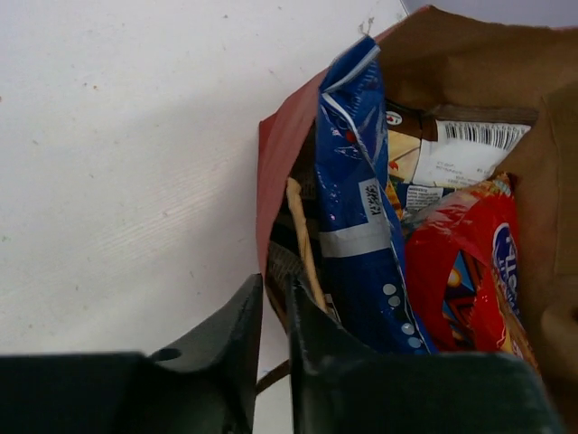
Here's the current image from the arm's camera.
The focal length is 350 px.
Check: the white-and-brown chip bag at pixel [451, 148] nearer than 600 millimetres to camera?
yes
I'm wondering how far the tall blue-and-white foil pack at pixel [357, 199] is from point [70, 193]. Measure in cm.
28.5
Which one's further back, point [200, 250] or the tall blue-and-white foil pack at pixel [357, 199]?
point [200, 250]
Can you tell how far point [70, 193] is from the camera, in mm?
317
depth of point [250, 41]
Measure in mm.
415
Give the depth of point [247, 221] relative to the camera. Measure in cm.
38.1
